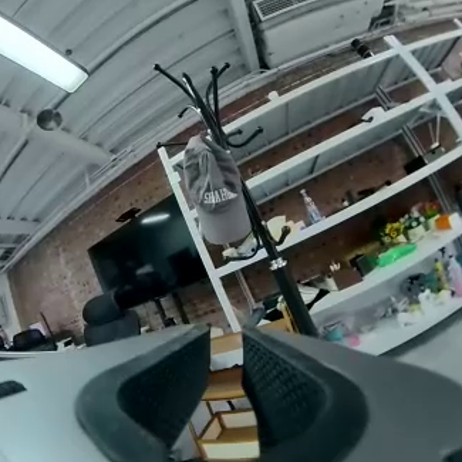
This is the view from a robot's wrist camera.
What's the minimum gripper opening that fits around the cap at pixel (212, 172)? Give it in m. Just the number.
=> 0.125
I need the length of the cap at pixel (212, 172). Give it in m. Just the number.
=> 0.265
